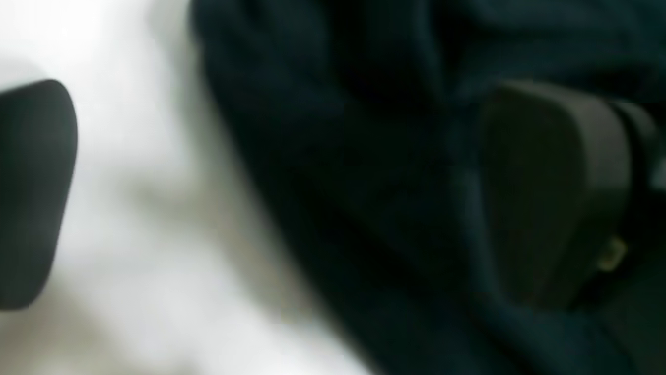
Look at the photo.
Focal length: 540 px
**Question:** Given 70 mm, is point (191, 148) nearer the camera than that? Write 1 for yes and 0 for no.
**Answer:** 0

**Question:** Quick check: how far is point (163, 73) from point (126, 307), in millimeters?
**Answer:** 52 mm.

**Question:** Tell me if point (108, 344) is beyond 50 mm from the camera. Write 1 for yes and 0 for no.
**Answer:** 1

**Question:** How much distance separates the camera from point (460, 318), in millimeters?
**Answer:** 116 mm.

**Question:** Could you check if point (201, 339) is closer to the camera than 55 mm? Write 1 for yes and 0 for no.
**Answer:** 0

**Question:** How far back from the lens is point (163, 73), in millimeters?
**Answer:** 119 mm.

**Question:** What's the depth of point (79, 287) in this frame, in millimeters?
**Answer:** 107 mm.

**Question:** How far is point (126, 307) from where the picture was taken, in millimeters?
**Answer:** 110 mm.

